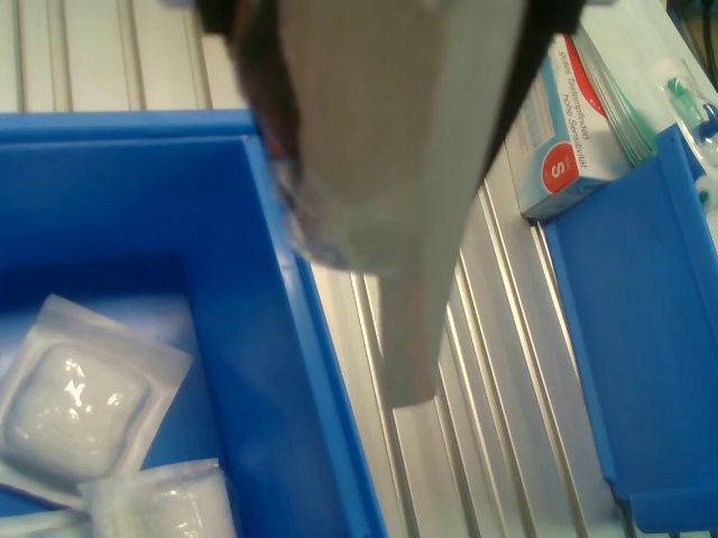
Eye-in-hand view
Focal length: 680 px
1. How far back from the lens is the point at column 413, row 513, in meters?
The camera is 0.384 m from the point at column 413, row 513.
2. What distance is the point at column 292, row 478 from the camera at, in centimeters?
Its depth is about 28.0 cm.
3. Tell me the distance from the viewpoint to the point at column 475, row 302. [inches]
Maybe 18.1 in.
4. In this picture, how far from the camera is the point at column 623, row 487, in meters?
Around 0.449 m.
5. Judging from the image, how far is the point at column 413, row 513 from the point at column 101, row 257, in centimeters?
About 21.7 cm, straight-line.
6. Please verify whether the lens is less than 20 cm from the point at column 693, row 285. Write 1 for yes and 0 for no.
0
